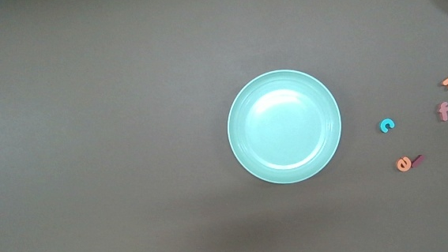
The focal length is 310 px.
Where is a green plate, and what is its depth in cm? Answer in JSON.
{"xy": [285, 115], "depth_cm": 54.3}
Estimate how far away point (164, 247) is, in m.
0.59
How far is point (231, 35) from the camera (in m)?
0.53
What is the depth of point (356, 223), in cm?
57.9
